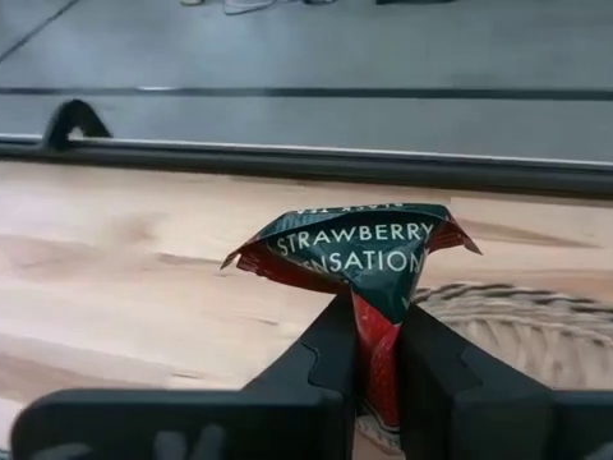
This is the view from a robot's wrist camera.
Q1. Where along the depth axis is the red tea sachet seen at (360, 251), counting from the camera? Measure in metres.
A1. 0.086 m.

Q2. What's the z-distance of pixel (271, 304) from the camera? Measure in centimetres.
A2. 30.0 cm.

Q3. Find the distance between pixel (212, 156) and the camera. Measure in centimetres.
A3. 39.7 cm.

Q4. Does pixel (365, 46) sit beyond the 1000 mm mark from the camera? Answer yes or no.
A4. Yes.

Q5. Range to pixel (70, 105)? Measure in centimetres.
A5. 45.8 cm.

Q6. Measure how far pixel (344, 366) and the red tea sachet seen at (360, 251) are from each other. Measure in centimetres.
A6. 2.7 cm.

